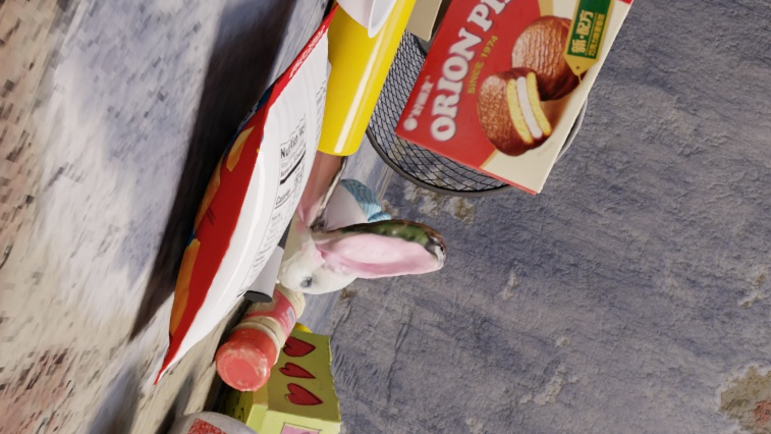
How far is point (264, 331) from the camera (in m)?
0.691
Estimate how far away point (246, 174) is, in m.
0.393
